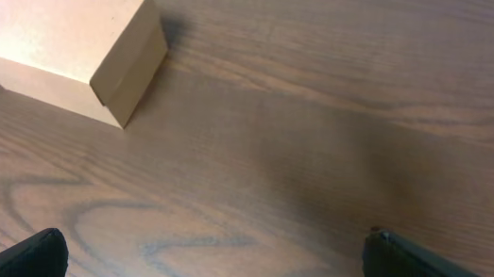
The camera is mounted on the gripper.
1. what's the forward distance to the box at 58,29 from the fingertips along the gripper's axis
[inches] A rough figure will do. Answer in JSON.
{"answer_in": 10}
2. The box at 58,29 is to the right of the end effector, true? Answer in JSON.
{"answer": false}
